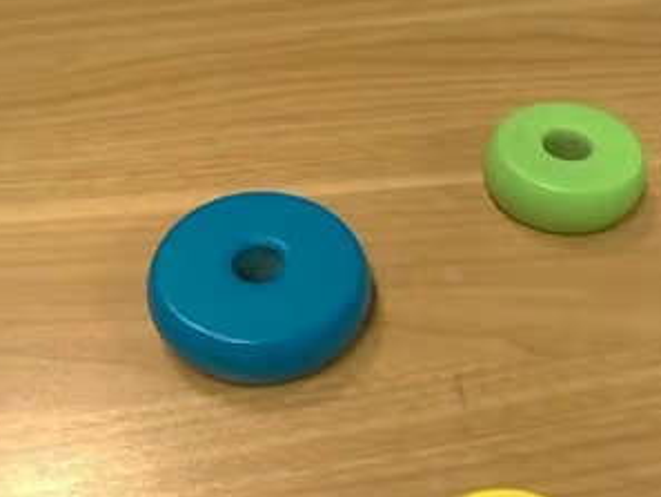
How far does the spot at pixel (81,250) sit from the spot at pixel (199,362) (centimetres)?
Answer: Somewhere around 7.2 cm.
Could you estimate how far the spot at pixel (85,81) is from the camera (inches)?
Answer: Approximately 14.1 in.
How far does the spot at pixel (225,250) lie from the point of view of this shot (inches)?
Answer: About 10.3 in.
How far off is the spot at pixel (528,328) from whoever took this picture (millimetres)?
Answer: Around 268 mm.
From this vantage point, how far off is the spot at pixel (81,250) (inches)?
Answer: Maybe 11.4 in.
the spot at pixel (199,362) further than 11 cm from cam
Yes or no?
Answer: Yes
